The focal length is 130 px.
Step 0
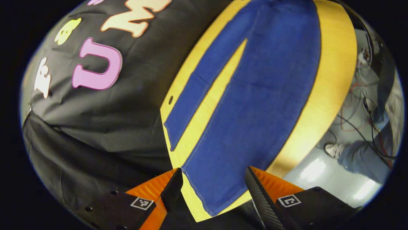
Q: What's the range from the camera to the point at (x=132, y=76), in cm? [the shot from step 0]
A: 70.8 cm
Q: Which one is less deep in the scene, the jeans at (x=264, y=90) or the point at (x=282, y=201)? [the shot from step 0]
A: The point at (x=282, y=201)
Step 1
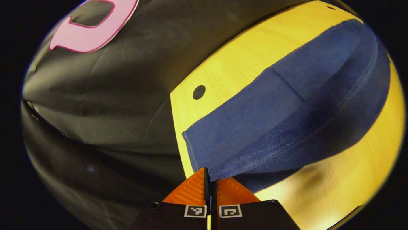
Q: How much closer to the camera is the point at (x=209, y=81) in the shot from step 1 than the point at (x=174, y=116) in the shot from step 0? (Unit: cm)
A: 17.9 cm
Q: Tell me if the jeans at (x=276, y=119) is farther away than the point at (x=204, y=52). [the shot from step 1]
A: No
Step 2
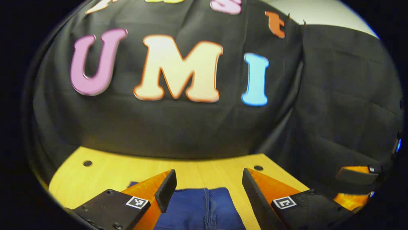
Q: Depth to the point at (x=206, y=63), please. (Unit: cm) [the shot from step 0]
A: 50.6 cm
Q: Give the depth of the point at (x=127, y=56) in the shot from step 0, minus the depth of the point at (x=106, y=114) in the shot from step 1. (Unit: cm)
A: 11.2 cm
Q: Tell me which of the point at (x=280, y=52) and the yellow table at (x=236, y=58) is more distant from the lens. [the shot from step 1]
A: The yellow table at (x=236, y=58)
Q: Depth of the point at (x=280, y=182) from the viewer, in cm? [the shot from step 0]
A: 8.8 cm
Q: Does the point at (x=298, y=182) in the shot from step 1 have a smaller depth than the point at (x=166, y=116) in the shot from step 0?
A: Yes
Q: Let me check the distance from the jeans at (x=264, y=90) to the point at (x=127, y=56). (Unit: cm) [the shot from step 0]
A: 80.7 cm
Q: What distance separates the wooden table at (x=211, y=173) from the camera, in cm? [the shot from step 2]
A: 51.1 cm
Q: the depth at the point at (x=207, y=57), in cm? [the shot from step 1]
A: 52.2 cm
